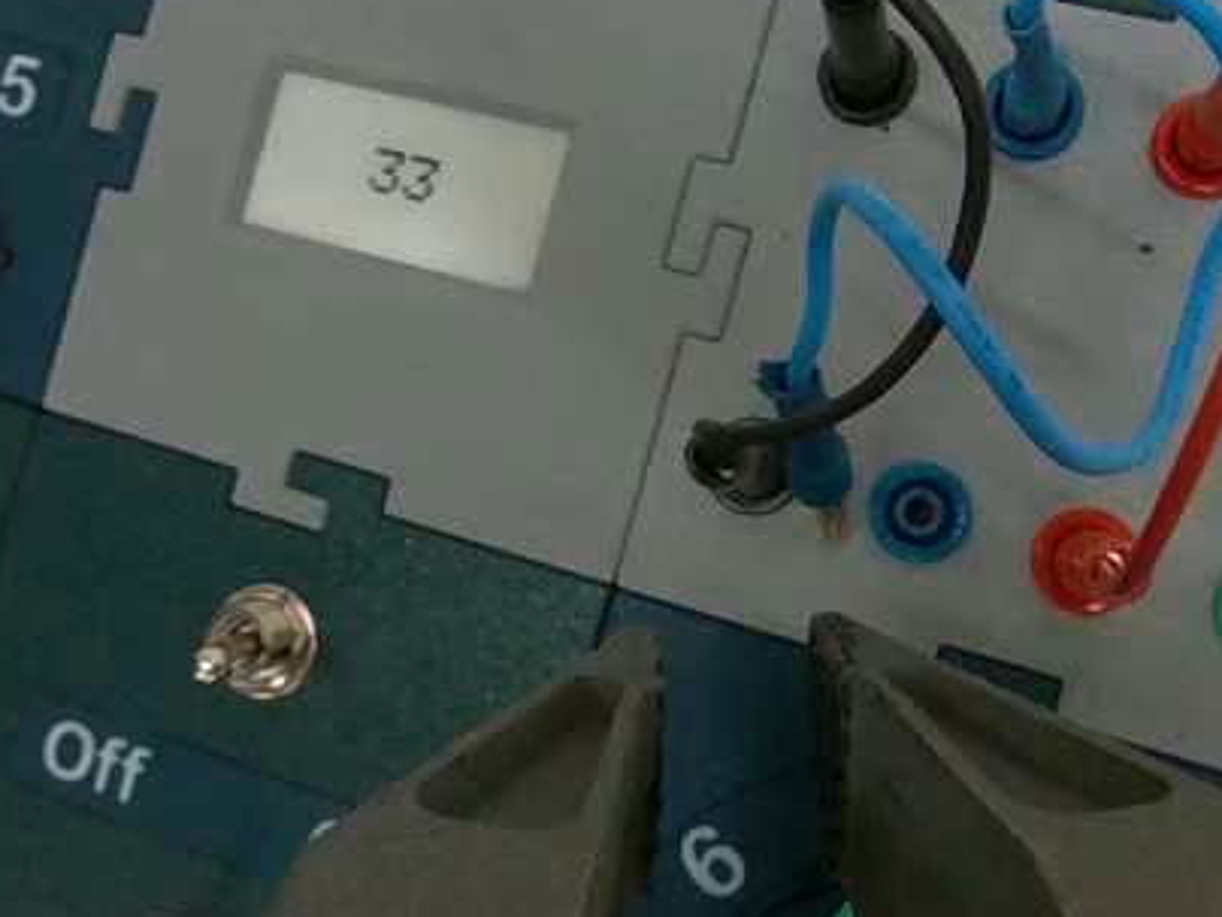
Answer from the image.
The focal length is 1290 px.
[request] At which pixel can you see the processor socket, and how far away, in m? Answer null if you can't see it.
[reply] null
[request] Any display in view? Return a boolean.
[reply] True
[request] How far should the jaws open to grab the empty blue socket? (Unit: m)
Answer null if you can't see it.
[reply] 0.013
